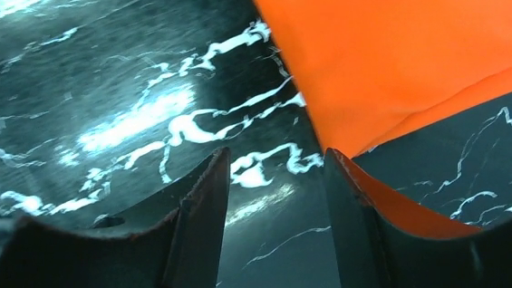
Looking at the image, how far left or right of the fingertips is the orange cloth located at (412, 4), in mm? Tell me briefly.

Maybe 75 mm to the right.

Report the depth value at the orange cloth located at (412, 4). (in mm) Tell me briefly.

Looks like 194 mm.

